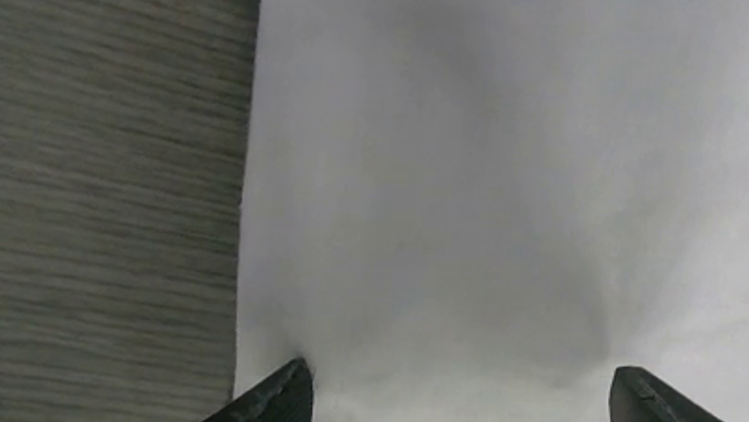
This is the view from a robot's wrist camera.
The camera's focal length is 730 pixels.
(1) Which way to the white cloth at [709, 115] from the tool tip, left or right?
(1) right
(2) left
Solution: (1) right
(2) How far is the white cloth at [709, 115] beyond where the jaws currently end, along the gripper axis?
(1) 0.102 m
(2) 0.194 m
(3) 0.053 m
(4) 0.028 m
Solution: (4) 0.028 m
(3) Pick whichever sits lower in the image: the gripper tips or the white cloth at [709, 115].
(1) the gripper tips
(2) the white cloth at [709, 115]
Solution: (1) the gripper tips
